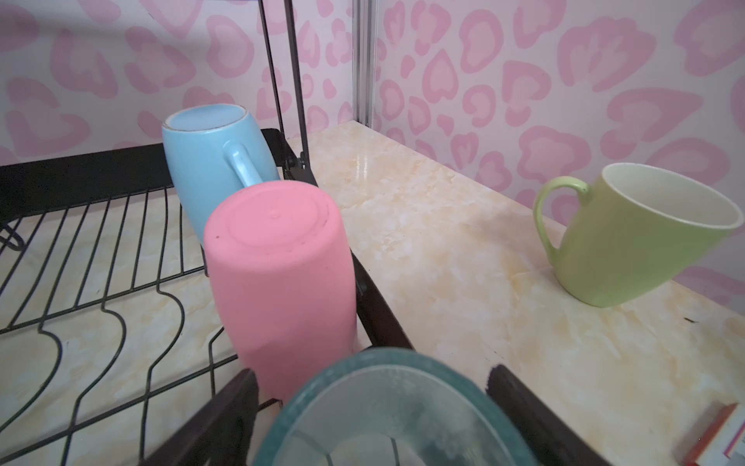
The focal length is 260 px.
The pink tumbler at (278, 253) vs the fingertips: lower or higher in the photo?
higher
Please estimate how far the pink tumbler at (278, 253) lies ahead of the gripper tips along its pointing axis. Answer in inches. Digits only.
1.0
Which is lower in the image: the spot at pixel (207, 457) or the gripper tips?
the spot at pixel (207, 457)
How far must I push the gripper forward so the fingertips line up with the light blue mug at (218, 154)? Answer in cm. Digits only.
11.7
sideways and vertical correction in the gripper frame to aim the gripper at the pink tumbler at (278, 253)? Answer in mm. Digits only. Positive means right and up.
-37, 36
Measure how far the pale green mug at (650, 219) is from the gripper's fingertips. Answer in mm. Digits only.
219
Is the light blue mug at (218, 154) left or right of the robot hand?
left
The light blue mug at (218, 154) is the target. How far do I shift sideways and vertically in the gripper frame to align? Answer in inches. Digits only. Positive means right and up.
-4.1, 2.1
